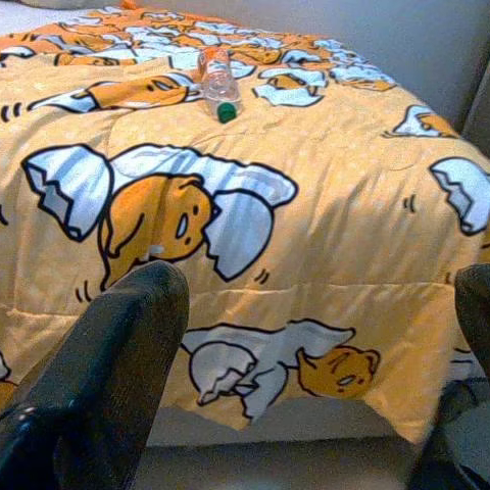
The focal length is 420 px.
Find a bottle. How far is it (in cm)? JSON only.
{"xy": [219, 86], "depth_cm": 62.5}
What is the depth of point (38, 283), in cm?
46.6
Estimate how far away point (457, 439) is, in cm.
71.2
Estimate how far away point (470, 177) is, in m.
0.561
